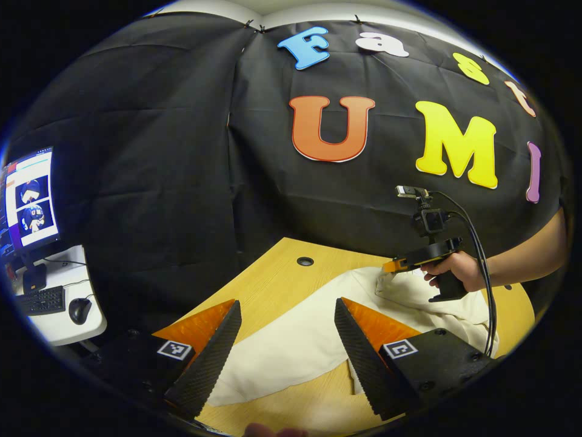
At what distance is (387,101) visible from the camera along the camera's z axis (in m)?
0.474

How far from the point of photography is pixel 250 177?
0.730 m

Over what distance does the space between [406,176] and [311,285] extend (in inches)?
18.38

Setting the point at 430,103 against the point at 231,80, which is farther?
the point at 231,80

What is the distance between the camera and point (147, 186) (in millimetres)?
512

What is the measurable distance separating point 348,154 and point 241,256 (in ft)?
2.133

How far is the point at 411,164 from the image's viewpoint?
50.4cm

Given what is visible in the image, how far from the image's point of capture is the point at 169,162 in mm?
540

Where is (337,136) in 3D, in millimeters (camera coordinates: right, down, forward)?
(156, -310, 584)

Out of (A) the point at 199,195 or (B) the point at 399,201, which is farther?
(A) the point at 199,195

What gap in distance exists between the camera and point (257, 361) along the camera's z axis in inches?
8.82

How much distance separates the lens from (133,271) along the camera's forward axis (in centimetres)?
52.9

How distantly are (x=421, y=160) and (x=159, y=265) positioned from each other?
100.6cm

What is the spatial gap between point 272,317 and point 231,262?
0.527 meters

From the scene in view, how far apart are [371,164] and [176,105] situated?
0.709 metres

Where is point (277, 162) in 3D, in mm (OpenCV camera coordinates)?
(-49, -230, 673)

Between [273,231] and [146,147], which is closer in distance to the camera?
[146,147]

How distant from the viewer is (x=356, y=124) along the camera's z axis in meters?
0.544

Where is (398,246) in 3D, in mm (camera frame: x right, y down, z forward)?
(369, 108, 586)

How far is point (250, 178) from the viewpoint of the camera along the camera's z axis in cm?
73.1

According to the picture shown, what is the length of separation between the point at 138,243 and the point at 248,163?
21.33 inches
